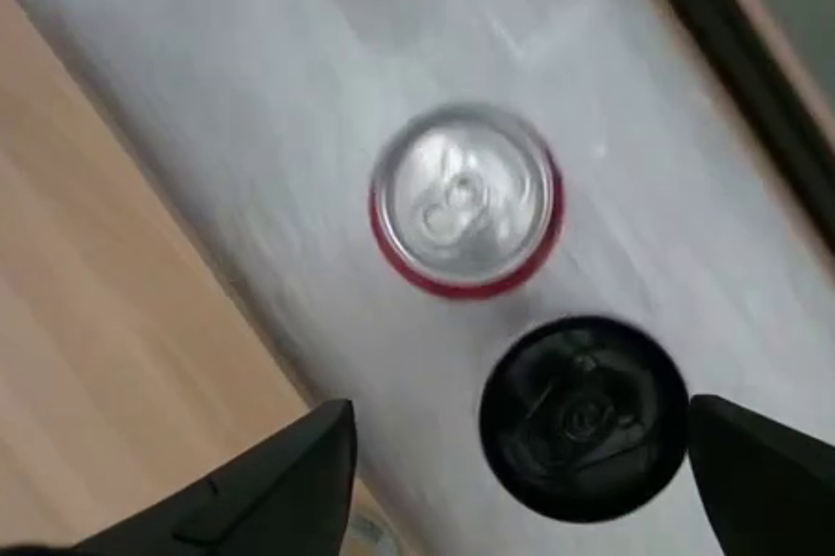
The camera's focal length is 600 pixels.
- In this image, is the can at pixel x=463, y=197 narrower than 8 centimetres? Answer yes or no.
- yes
